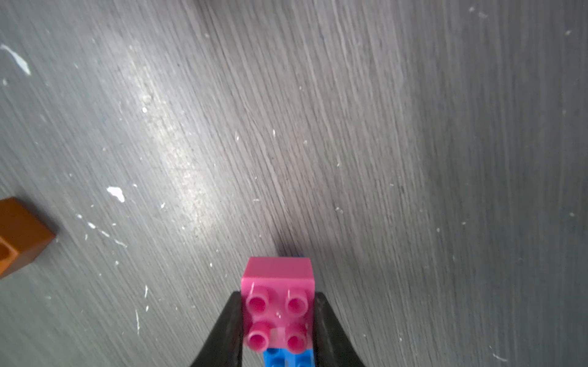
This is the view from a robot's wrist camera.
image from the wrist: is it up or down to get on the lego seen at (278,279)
up
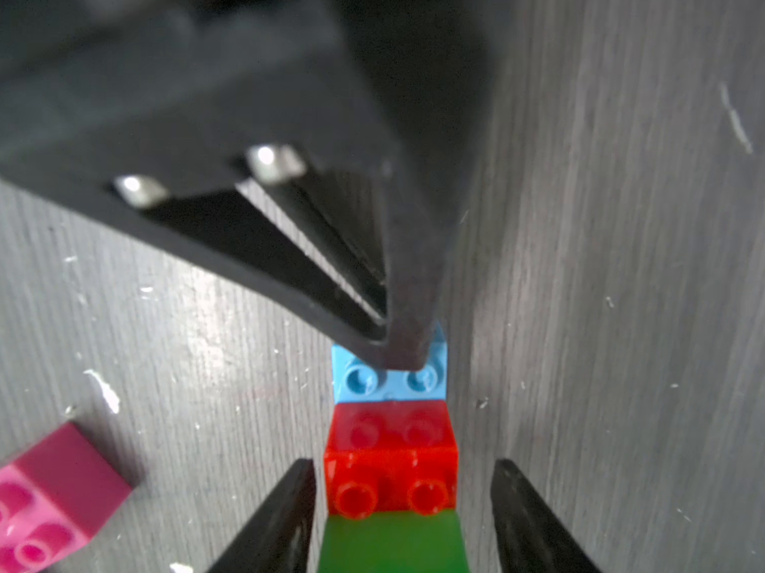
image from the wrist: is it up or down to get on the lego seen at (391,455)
up
